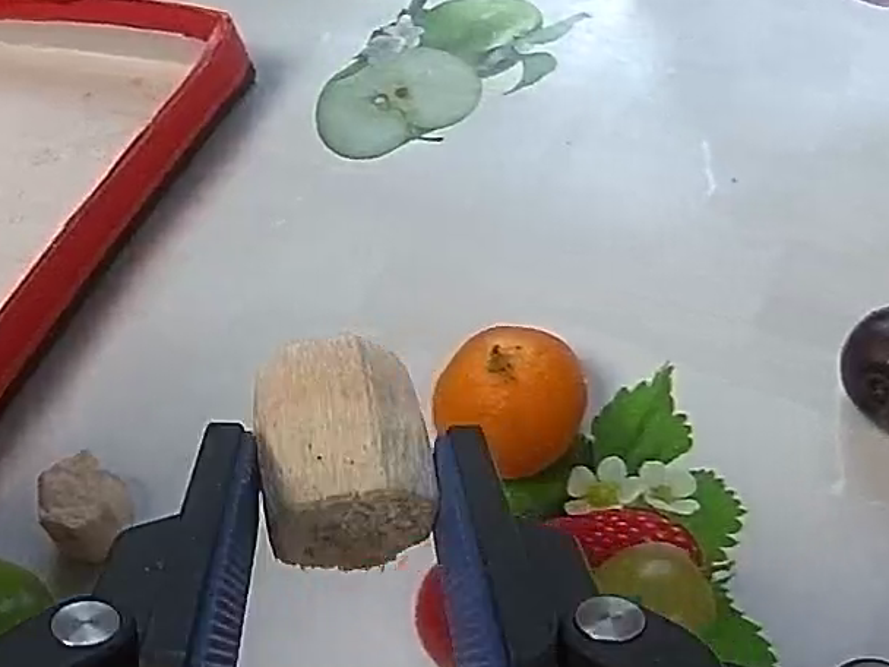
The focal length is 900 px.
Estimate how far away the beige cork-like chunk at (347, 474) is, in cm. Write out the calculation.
Physical size ≈ 3.3 cm
Edges: (330, 338), (359, 570)
Apparent size = √((359 − 330)² + (570 − 338)²) = 234 px
Depth = focal length × physical size ÷ apparent size = 900 × 3.3 ÷ 234 = 12.7 cm
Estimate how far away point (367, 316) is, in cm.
24.9
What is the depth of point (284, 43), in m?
0.358
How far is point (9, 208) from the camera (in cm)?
33.2
